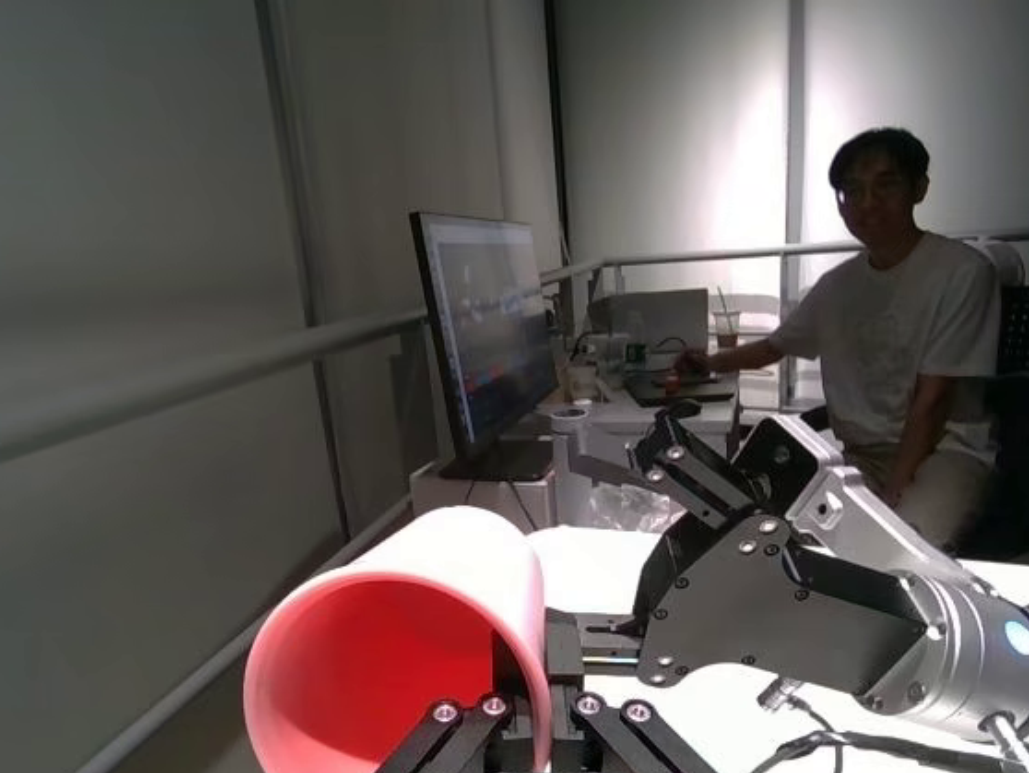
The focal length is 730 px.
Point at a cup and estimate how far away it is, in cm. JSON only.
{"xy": [386, 635], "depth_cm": 20.2}
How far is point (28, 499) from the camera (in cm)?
84.7
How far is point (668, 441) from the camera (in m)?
0.231
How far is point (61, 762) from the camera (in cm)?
88.6
